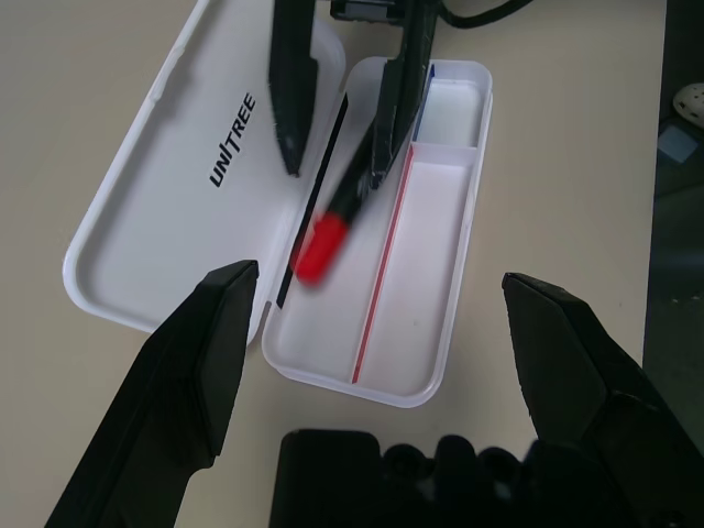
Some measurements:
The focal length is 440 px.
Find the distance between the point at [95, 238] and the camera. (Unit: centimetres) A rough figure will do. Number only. 16
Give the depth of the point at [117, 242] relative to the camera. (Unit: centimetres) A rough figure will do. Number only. 17
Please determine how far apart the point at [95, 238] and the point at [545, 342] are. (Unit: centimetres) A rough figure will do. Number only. 16
